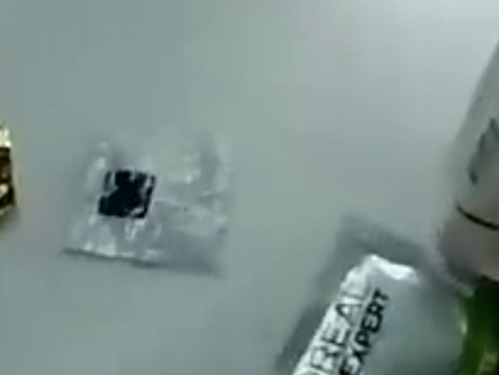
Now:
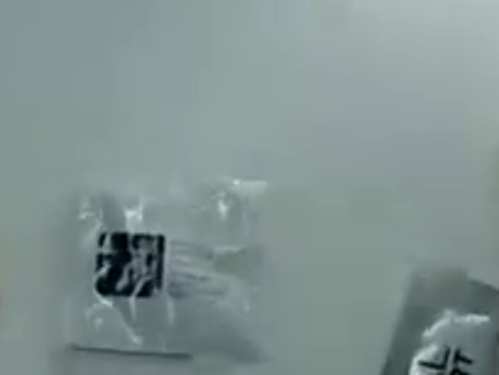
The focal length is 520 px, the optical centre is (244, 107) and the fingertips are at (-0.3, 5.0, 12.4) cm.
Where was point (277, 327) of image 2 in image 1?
[232, 250]
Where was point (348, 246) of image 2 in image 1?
[297, 197]
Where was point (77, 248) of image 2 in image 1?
[89, 180]
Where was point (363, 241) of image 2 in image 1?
[309, 195]
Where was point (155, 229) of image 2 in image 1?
[150, 170]
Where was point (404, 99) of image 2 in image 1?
[365, 95]
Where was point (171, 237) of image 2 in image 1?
[161, 178]
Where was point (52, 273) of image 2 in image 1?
[68, 196]
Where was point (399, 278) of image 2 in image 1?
[333, 225]
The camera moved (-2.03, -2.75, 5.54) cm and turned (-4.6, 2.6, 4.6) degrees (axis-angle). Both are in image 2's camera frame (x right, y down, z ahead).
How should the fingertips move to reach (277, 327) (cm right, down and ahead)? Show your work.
Match in image 1: (232, 250)
Lens distortion: too large to triangulate
Depth by eye ≈ 15.5 cm
Right of the camera ≈ 1.1 cm
Down from the camera ≈ 7.0 cm
From the fingertips = (right, down, depth) − fingertips = (1.1, 7.0, 15.5) − (-0.3, 5.0, 12.4) = (1.4, 2.0, 3.1) cm
Between the fingers? no
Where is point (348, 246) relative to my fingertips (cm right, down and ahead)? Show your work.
Match in image 1: (297, 197)
Lens distortion: small
With the camera's turn undone = (297, 197) rotated by (4.6, -2.6, -4.6) degrees = (278, 151)
Disparity in y = 151 − 246 = -95 px
Pixels from centre = 151 − 107 = 44 px
Depth = (focal length × move down − pixels from centre × move ahead) / disparity = (520 × (-2.75) − 44 × 5.54) / (-95) = (-1430 − 243.76) / (-95) = -1673.76 / (-95) = 17.6 cm
Right of the camera ≈ 3.7 cm
Down from the camera ≈ 4.9 cm
From the fingertips = (right, down, depth) − fingertips = (3.7, 4.9, 17.6) − (-0.3, 5.0, 12.4) = (4.0, -0.1, 5.2) cm
Between the fingers? no
